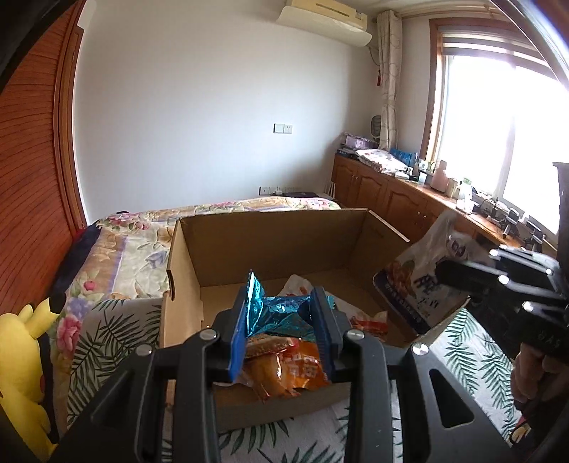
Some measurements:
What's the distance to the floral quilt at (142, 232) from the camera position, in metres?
0.868 metres
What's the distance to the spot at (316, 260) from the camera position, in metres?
0.372 metres
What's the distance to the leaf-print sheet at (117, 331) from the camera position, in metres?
0.221 metres
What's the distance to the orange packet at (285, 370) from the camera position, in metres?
0.191 metres
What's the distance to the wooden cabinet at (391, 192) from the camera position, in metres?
1.479 metres
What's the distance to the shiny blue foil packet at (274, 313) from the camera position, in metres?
0.113 metres
